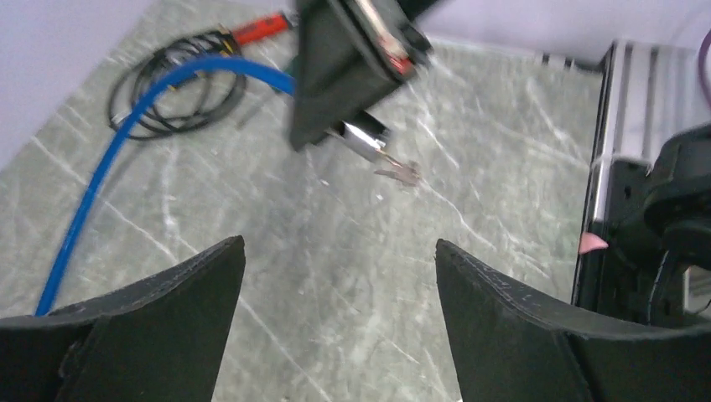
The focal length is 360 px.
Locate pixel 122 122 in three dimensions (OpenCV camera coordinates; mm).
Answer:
(-322, -112, 499)

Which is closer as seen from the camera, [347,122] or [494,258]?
[347,122]

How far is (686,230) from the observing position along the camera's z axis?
0.250 meters

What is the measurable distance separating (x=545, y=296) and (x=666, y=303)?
34.5cm

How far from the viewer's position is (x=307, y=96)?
21.8 cm

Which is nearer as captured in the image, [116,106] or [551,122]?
[551,122]

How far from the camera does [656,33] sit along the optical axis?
458 millimetres

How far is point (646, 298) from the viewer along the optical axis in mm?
330

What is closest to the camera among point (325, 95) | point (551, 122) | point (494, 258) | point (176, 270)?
point (176, 270)

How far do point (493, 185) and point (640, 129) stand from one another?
19.2 centimetres

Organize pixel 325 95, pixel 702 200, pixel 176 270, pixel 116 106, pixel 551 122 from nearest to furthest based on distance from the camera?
1. pixel 176 270
2. pixel 325 95
3. pixel 702 200
4. pixel 551 122
5. pixel 116 106

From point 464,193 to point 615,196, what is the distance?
15.5 cm

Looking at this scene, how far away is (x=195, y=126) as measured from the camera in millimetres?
476

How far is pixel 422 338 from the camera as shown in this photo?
34.3 cm

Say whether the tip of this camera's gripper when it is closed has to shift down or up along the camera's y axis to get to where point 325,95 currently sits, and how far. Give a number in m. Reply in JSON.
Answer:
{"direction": "up", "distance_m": 0.081}

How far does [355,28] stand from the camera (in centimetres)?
18.9

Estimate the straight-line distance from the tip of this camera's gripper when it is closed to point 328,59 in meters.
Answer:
0.114

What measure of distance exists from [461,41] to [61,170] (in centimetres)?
57.3

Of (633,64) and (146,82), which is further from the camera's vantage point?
(146,82)

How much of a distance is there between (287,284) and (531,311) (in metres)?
0.326

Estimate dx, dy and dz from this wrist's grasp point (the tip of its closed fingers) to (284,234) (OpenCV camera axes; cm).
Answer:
(-7.2, 1.8, 25.4)

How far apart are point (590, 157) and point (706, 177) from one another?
0.183 meters

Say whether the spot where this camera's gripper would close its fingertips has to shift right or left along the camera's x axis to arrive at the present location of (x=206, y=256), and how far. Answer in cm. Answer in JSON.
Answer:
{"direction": "left", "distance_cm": 4.1}

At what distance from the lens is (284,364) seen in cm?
34.4

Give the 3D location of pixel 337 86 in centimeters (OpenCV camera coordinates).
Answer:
(-1.0, -6.8, 21.0)

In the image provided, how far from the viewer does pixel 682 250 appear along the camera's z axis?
265 mm

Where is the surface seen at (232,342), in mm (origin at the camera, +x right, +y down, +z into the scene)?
(-121, 138, 357)
